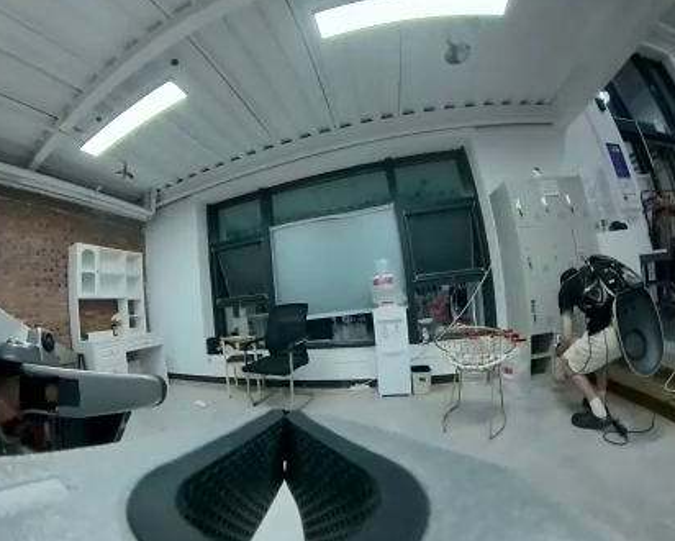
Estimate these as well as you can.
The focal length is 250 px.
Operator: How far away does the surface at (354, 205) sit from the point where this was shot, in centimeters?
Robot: about 307.8 centimeters
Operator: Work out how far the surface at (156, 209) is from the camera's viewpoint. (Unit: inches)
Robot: about 125.3 inches
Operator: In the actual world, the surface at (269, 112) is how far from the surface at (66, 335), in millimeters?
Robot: about 3410 millimeters
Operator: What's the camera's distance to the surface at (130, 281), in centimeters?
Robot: about 267.1 centimeters
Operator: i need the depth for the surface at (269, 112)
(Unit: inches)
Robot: about 87.4 inches
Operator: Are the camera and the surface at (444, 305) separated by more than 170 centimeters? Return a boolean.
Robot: true
